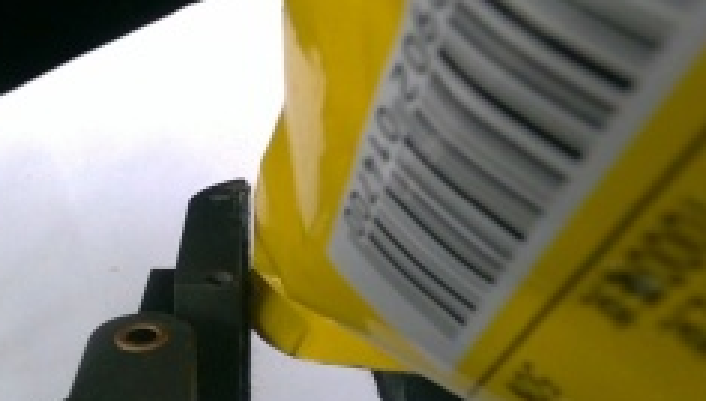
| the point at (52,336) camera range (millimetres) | 247 |
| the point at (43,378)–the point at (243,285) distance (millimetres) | 193 |
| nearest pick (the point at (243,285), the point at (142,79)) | point at (243,285) |
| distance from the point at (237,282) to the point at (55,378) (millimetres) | 191 |
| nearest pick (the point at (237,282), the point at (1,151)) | point at (237,282) |
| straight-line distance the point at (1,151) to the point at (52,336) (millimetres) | 137 |
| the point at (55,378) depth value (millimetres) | 234 |
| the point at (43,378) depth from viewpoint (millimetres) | 234 |
